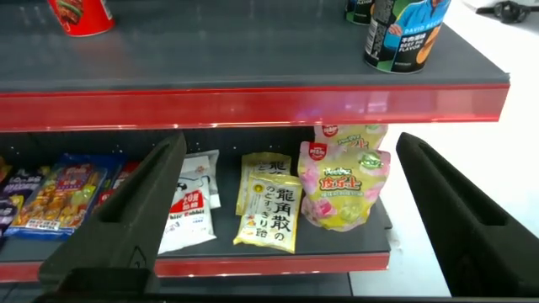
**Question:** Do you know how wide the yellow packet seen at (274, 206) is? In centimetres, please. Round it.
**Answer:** Roughly 12 cm.

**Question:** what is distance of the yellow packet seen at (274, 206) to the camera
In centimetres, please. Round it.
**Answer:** Its depth is about 63 cm.

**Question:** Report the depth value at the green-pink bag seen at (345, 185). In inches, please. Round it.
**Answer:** Around 21 in.

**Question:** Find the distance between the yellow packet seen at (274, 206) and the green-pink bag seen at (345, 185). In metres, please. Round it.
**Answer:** I'd say 0.17 m.

